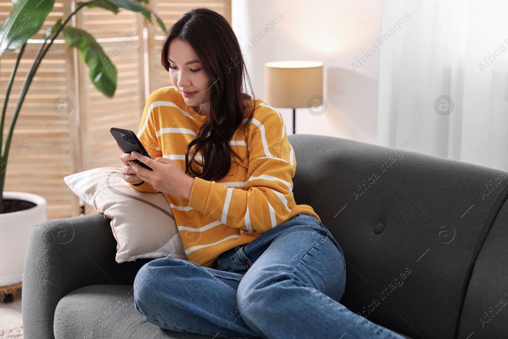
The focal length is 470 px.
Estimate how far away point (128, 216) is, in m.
1.31
